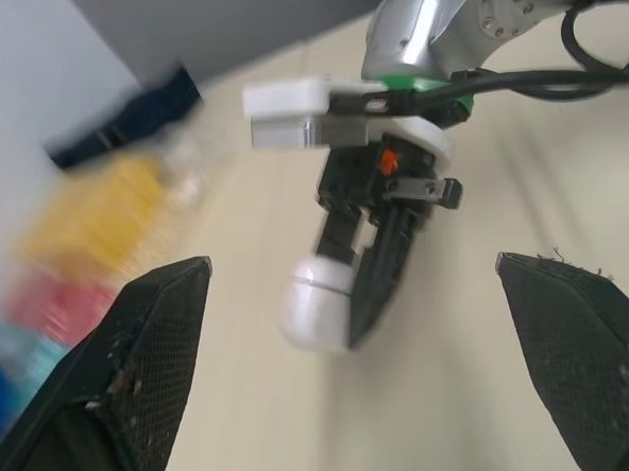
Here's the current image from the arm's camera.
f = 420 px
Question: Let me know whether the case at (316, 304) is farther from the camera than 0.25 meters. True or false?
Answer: False

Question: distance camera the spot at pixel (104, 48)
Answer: Approx. 0.839 meters

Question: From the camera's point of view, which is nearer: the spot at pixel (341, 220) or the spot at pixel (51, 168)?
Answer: The spot at pixel (341, 220)

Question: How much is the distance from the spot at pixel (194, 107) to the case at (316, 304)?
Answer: Approx. 0.651 meters

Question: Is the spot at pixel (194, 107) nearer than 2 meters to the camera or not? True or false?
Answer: True

